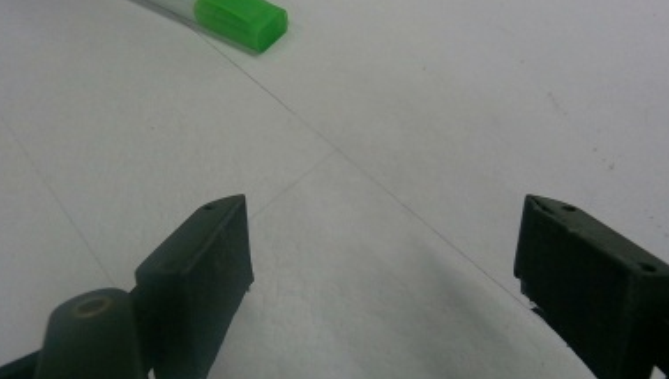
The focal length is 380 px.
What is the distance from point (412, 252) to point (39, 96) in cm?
17.7

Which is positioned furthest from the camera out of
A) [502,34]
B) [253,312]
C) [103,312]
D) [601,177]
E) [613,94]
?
[502,34]

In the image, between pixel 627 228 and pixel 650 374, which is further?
pixel 627 228

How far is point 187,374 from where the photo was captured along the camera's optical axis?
0.222 ft

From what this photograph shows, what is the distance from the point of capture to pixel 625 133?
6.14 inches

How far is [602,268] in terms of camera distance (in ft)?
0.224

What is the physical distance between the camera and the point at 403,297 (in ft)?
0.411

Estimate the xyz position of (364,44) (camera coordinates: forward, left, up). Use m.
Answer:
(0.185, -0.015, 0.070)

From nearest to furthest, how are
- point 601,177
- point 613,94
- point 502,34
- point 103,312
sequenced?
1. point 103,312
2. point 601,177
3. point 613,94
4. point 502,34

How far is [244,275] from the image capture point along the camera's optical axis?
0.306 ft

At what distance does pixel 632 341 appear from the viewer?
0.065 m

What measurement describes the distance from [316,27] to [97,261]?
0.141 metres

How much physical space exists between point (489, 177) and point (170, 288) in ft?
0.402

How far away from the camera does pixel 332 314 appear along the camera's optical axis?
123 mm

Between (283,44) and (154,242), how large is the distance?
108mm

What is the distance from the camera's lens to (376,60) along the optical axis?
180mm

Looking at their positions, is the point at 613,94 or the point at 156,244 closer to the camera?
the point at 156,244

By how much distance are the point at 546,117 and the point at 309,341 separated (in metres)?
0.133

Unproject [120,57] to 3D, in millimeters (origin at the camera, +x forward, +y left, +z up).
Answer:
(187, 102, 63)

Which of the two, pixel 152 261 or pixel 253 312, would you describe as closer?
pixel 152 261

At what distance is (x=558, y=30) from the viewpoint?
0.188 metres

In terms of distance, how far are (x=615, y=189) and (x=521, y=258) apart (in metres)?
0.080

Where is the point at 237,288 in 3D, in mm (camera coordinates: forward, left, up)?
(88, 22, -23)
